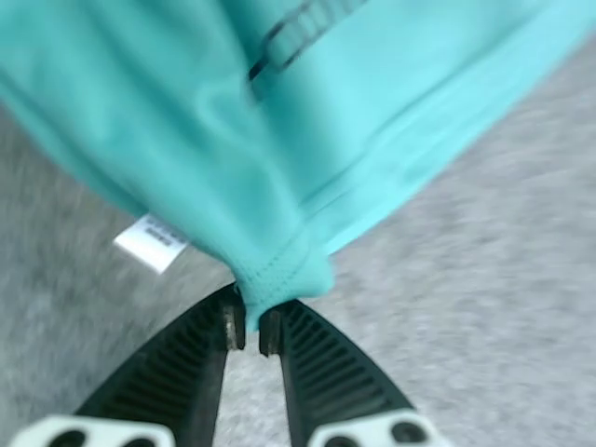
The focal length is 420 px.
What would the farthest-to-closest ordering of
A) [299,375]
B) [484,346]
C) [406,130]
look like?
1. [484,346]
2. [406,130]
3. [299,375]

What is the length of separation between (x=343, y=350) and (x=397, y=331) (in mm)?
91

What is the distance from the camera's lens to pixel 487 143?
166 millimetres

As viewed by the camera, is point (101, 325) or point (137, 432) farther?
point (101, 325)

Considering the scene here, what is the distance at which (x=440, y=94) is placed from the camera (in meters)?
0.15

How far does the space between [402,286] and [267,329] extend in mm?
81

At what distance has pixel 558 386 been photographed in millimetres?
201

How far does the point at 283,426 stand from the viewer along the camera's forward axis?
0.18 meters

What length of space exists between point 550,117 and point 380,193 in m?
0.08

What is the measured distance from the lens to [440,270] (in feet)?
0.59

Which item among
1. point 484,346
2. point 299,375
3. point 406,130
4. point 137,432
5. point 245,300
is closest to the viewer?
point 137,432

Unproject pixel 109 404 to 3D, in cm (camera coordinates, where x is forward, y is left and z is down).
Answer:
(8.0, 3.7, 3.4)

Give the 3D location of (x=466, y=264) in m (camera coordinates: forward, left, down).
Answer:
(0.180, -0.069, 0.018)

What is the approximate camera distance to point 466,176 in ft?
0.56

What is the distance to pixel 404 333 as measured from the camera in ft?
0.60

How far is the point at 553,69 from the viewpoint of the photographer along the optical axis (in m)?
0.16

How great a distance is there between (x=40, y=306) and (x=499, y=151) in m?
0.19

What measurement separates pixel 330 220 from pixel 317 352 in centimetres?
6.1

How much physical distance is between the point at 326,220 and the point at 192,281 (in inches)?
2.29

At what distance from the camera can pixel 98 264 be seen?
15.7 cm

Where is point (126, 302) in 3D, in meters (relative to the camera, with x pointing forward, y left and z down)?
(0.162, 0.068, 0.030)

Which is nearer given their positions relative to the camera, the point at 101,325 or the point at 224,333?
the point at 224,333

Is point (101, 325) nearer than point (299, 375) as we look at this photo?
No
